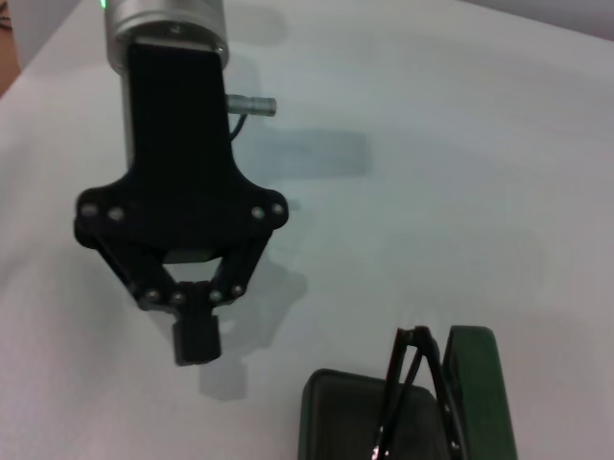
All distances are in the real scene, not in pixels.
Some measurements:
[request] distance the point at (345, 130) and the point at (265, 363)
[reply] roughly 217 mm
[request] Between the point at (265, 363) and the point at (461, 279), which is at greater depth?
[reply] the point at (461, 279)
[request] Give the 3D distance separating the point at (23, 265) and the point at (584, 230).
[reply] roughly 392 mm
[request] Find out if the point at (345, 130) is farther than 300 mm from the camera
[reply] yes
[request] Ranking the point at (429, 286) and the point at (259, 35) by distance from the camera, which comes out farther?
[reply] the point at (259, 35)
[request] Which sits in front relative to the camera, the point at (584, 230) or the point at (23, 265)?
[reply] the point at (23, 265)
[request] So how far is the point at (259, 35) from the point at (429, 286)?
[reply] roughly 279 mm
